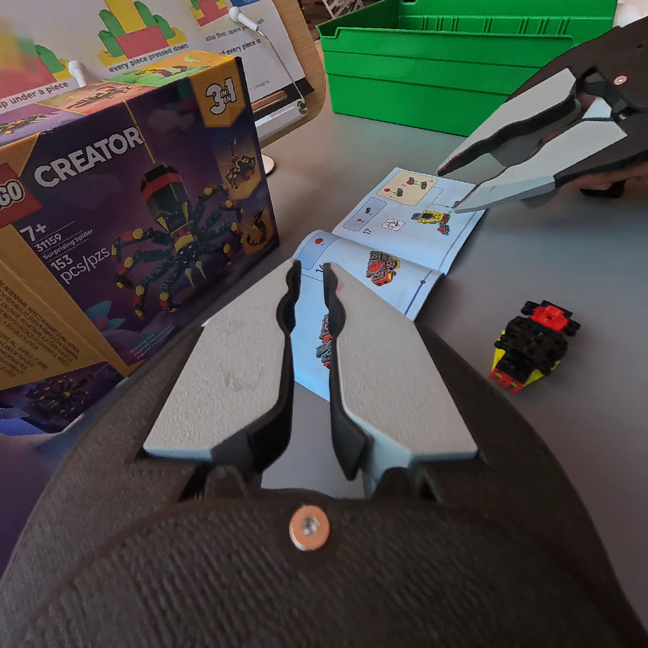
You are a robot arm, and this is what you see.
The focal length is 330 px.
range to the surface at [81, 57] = 0.199 m
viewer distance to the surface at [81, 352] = 0.183 m
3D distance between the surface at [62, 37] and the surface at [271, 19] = 0.180 m
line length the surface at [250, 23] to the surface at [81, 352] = 0.290 m
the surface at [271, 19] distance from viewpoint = 0.284 m
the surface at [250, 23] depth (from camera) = 0.259 m
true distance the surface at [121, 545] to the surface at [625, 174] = 0.327 m
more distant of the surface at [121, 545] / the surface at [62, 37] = the surface at [62, 37]
